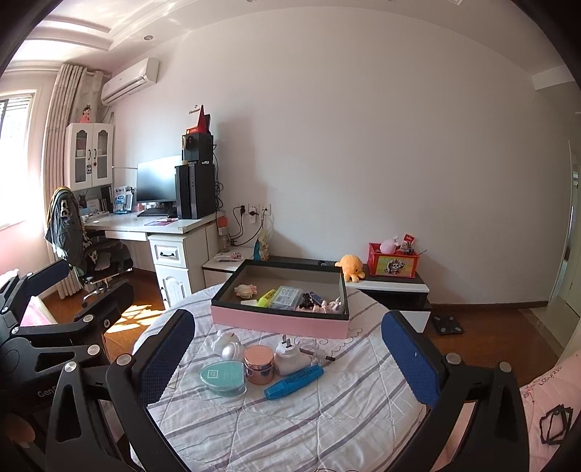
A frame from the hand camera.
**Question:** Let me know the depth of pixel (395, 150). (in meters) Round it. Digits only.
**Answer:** 1.3

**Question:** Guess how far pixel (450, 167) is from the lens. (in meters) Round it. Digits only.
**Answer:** 1.3

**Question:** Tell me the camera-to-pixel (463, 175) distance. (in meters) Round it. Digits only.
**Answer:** 1.2

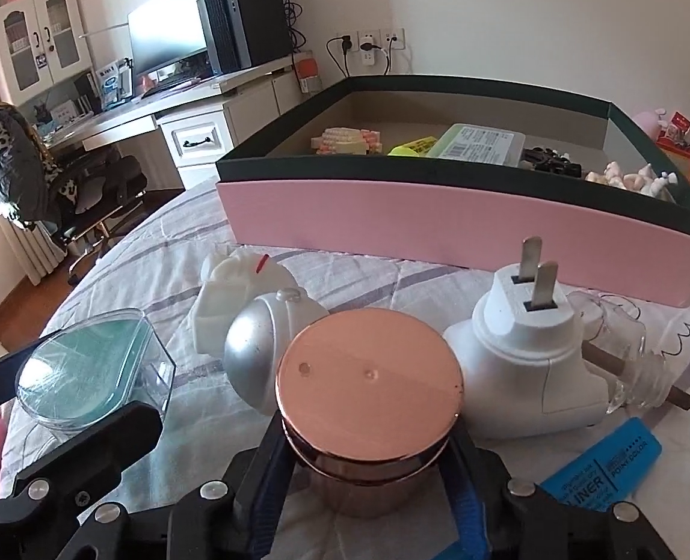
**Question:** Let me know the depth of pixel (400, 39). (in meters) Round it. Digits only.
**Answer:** 1.1

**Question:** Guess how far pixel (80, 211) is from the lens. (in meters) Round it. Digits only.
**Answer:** 1.4

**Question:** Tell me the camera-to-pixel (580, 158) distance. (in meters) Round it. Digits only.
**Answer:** 0.3

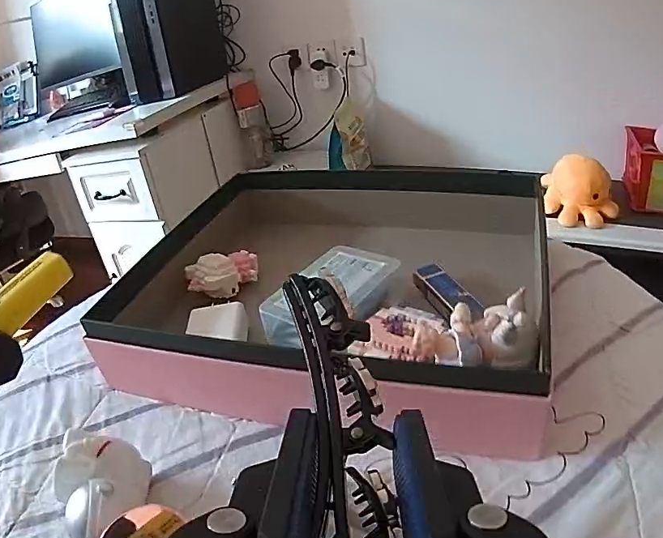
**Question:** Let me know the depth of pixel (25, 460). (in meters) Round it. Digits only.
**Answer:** 0.3

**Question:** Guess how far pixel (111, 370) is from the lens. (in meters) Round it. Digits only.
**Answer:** 0.3

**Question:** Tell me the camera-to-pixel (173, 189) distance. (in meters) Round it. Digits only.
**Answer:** 1.2

